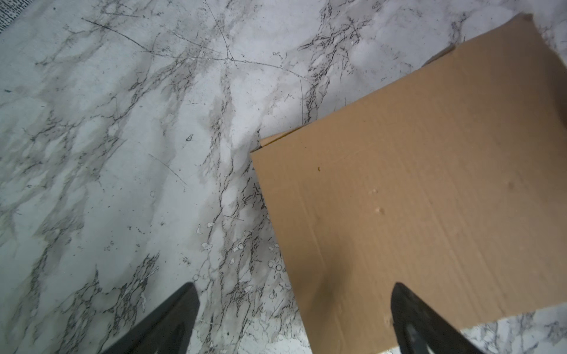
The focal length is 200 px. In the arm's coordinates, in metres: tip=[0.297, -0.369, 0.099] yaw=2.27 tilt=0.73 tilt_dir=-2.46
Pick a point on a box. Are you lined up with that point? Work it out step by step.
Box: at (414, 199)
Spot straight below the gripper: (289, 278)
Offset right in the image ≈ 0.076 m
Offset up in the image ≈ 0.045 m
Image right, in the arm's axes = (cos(yaw), sin(yaw)) = (cos(2.27), sin(2.27)) = (-0.644, 0.765)
Image up, in the arm's axes = (-sin(yaw), cos(yaw)) = (-0.765, -0.644)
Move = offset right × image right + offset up × image up = 0.076 × (-0.644, 0.765) + 0.045 × (-0.765, -0.644) = (-0.083, 0.029) m
Target = tip + move = (0.297, -0.369) + (-0.083, 0.029) = (0.214, -0.340) m
Length of the move = √((-0.083)² + 0.029²) = 0.088 m
Lined up (within 0.02 m)? 0.088 ≥ 0.02, so no
